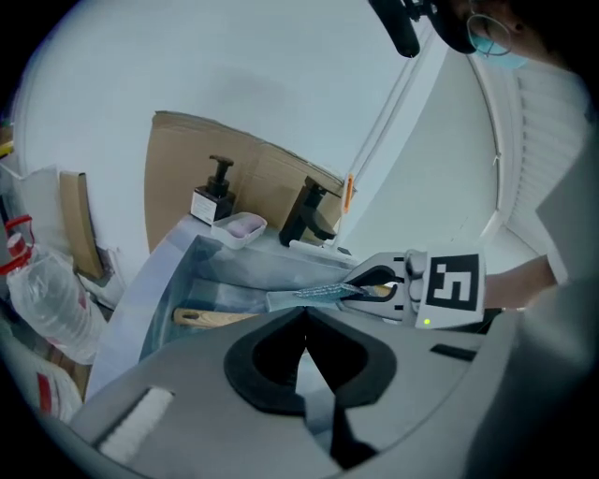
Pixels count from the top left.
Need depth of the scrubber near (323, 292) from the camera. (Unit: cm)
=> The camera is 21.2 centimeters from the scrubber near (323, 292).
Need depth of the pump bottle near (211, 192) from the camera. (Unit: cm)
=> The camera is 25.1 centimeters from the pump bottle near (211, 192).
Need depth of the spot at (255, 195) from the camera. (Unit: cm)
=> The camera is 36.7 centimeters from the spot at (255, 195).
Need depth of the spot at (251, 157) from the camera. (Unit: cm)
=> The camera is 31.5 centimeters from the spot at (251, 157).
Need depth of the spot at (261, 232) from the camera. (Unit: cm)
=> The camera is 33.9 centimeters from the spot at (261, 232).
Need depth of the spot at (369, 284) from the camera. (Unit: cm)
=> The camera is 22.0 centimeters from the spot at (369, 284).
